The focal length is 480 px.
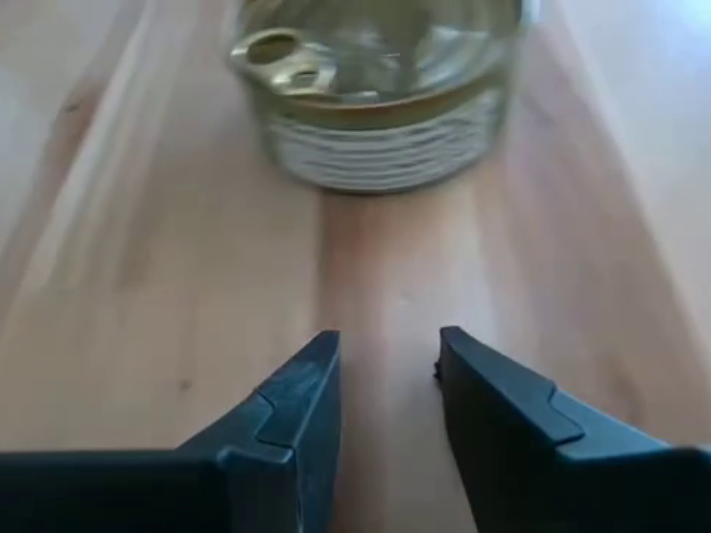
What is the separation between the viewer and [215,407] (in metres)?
0.11

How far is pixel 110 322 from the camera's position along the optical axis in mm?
121

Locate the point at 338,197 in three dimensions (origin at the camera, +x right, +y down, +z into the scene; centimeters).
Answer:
(-0.5, -1.9, 13.5)

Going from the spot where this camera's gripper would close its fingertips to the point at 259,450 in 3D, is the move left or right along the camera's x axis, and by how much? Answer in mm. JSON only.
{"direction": "left", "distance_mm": 21}

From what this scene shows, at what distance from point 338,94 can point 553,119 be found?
67mm

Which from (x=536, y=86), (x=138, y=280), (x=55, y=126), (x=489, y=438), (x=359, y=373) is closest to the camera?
(x=489, y=438)

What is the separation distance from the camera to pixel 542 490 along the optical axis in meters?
0.06

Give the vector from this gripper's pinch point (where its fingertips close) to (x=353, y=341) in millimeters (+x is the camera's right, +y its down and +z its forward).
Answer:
(-10, -2, 2)

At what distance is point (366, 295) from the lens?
0.385 feet

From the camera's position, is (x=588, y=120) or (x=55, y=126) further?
(x=55, y=126)

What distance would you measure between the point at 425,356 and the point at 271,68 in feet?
0.26

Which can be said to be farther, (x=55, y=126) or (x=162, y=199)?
(x=55, y=126)

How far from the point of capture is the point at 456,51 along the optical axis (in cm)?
12.0

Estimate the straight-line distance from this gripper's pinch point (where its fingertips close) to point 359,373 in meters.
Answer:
0.01

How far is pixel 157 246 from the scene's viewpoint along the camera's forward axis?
0.13 m

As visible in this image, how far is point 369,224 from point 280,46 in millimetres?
52

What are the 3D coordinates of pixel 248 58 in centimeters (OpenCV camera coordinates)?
(-2.8, -5.3, 12.3)

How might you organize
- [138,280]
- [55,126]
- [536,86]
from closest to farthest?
[138,280], [536,86], [55,126]

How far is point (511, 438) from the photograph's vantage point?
0.07 metres

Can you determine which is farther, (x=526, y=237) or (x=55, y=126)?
(x=55, y=126)

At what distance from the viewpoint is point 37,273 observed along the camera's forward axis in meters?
0.13

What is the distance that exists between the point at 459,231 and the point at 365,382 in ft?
0.15

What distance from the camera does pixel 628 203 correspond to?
12.2cm

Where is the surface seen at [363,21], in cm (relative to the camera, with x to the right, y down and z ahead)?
(0.2, -6.6, 12.9)

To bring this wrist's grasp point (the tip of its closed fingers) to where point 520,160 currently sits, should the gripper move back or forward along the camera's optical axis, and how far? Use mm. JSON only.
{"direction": "forward", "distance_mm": 24}

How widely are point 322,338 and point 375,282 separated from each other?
2.6cm

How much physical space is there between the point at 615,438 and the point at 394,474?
4.6cm
